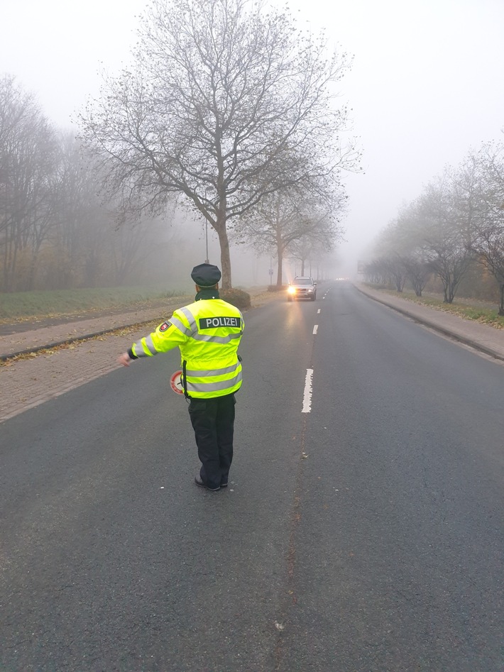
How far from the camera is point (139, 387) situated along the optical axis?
7.63 m

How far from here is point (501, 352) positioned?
1066 cm

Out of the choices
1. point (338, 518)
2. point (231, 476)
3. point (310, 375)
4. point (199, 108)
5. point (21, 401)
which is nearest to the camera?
point (338, 518)

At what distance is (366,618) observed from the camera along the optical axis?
2.38 meters

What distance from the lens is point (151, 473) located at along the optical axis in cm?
414

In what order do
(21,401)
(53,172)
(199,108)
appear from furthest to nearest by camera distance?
1. (53,172)
2. (199,108)
3. (21,401)

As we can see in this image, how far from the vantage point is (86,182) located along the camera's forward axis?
41406 mm

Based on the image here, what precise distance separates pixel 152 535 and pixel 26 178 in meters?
35.2

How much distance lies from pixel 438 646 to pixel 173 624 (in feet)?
4.34

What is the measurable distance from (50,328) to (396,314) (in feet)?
50.6

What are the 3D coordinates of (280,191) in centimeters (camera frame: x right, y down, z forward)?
(150, -751, 2348)

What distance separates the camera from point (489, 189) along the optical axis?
28266 mm

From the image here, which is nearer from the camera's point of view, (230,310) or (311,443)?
(230,310)

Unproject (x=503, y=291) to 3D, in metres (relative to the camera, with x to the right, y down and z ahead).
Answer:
(10.29, -1.83, 18.42)

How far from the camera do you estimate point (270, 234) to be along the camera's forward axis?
41.8m

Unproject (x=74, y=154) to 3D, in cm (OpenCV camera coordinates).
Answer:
(-1574, -1609, 3988)

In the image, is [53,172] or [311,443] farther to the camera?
[53,172]

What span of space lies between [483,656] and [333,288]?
57.2 m

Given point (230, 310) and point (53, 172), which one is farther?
point (53, 172)

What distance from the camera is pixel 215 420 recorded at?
12.3 feet

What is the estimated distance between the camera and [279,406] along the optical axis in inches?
248

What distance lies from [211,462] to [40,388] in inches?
193

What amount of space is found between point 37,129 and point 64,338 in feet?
86.4
